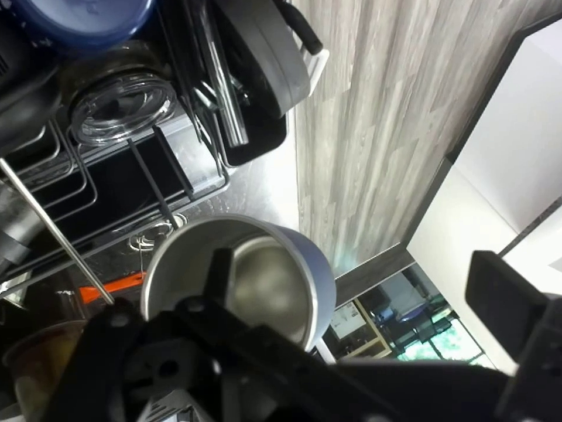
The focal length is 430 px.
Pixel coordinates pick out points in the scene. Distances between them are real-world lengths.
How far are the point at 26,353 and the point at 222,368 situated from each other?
1.731ft

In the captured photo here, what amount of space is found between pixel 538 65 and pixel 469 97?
606 mm

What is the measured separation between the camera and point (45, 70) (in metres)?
0.184

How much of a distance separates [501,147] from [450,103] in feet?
1.855

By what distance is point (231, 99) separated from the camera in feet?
0.721

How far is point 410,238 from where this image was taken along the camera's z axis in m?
6.161

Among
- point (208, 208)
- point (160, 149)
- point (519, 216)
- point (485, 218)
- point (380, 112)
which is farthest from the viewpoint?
point (485, 218)

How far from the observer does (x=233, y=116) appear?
0.221 metres

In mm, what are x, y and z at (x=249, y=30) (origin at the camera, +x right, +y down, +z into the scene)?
(-15, -84, 201)

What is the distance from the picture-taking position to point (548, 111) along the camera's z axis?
284.0 centimetres

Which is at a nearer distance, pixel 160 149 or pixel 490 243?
pixel 160 149

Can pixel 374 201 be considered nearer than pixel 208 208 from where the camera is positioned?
No

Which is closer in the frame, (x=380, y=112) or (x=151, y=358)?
(x=151, y=358)

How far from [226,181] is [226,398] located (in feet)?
0.925

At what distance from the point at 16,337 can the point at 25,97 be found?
1.459ft

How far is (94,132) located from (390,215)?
4.847 m

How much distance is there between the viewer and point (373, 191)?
4.000m

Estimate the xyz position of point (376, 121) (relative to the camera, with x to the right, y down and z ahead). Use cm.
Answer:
(63.2, -59.5, 287.4)

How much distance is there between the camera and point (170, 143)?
1.374ft

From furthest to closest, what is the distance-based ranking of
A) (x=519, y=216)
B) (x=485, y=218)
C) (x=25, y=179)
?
(x=485, y=218), (x=519, y=216), (x=25, y=179)

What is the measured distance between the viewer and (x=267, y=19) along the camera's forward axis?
20.3cm

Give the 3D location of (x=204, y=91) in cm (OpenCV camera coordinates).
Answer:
(-4.5, -6.9, 24.9)

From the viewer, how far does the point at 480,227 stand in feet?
13.605
